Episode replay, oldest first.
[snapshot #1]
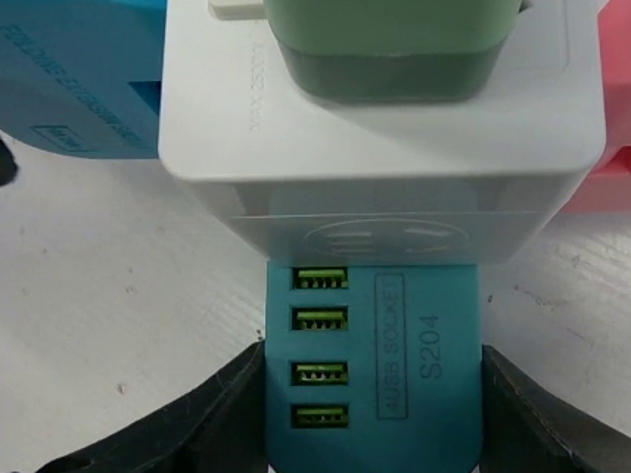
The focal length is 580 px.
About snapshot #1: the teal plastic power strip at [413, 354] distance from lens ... 5 inches
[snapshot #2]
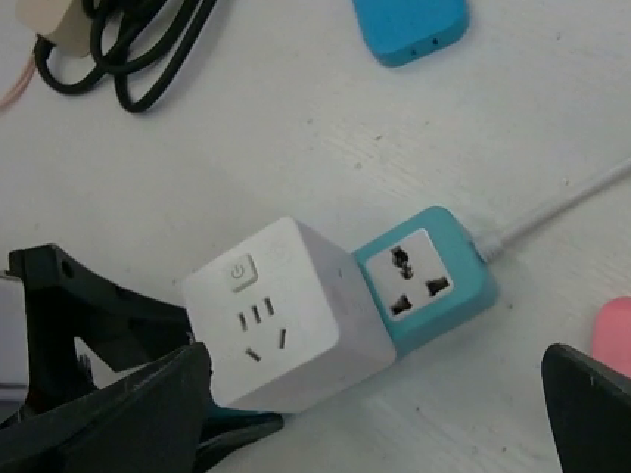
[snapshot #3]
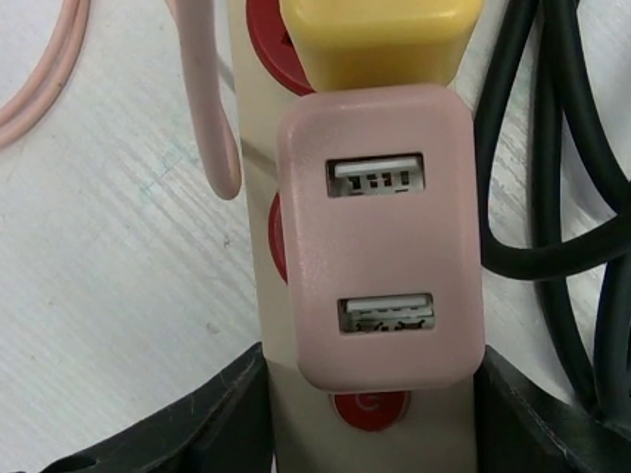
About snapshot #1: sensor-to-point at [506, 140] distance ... 3 inches
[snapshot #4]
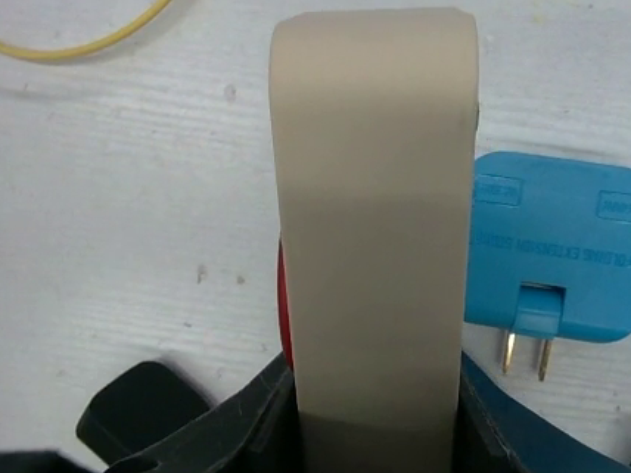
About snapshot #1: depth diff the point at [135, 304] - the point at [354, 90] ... 6 inches
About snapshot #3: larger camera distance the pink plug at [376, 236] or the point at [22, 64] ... The point at [22, 64]
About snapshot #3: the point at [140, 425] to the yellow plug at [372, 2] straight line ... 3 inches
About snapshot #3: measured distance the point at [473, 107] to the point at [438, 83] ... 2 inches
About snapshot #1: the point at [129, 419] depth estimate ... 8 inches
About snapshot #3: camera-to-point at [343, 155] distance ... 4 inches
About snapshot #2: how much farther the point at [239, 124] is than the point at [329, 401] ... 2 inches
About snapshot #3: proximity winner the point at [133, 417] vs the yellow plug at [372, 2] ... The yellow plug at [372, 2]
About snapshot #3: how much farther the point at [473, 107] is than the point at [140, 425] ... 2 inches
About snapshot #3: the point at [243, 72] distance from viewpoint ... 5 inches
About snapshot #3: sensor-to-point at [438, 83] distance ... 4 inches
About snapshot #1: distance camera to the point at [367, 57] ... 3 inches
